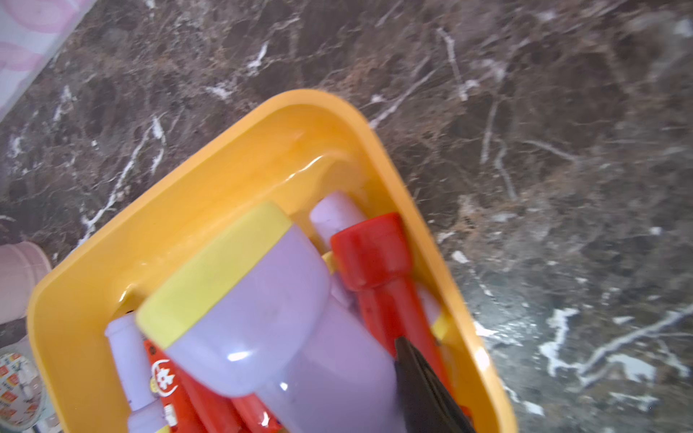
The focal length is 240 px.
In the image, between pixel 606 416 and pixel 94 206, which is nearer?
pixel 606 416

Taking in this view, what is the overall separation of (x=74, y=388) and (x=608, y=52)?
1.638ft

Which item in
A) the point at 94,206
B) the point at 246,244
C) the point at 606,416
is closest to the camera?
the point at 246,244

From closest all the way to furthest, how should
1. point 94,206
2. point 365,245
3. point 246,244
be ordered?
point 246,244 < point 365,245 < point 94,206

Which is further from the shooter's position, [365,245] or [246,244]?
[365,245]

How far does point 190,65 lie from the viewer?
0.235 m

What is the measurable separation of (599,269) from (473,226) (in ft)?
0.320

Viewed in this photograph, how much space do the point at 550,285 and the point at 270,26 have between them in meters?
0.317

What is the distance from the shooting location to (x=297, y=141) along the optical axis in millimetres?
180

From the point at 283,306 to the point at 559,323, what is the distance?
230 mm

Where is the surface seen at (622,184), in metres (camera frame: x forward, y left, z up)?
(0.187, -0.216, 0.023)

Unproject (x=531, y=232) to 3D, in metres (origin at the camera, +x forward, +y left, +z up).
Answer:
(0.192, -0.150, -0.012)

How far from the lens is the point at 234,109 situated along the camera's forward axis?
0.741 ft

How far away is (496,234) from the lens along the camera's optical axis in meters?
0.195

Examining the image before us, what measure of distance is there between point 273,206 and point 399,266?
0.092 m

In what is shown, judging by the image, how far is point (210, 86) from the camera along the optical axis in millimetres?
230

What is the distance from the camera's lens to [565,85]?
0.194 meters

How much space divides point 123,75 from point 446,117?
314mm

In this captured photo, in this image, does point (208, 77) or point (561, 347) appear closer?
point (561, 347)

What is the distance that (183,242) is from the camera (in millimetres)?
220

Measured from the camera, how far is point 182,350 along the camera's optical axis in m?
0.055

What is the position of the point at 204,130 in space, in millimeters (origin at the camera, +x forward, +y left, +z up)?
(229, 130, 76)

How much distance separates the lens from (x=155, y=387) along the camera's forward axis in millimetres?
191
